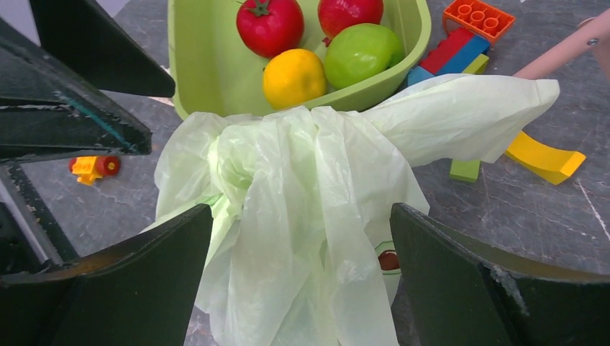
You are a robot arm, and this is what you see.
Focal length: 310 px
Prompt: Does the TCP fall short of the glossy round green fruit after 9cm along its heading? True or false?
Response: True

Prompt: how far till the fingertips are even with the red tomato seen at (270, 18)
Roughly is fine.
Response: Approximately 28cm

Prompt: Camera view: the glossy round green fruit left or right of the gripper?
Response: Right

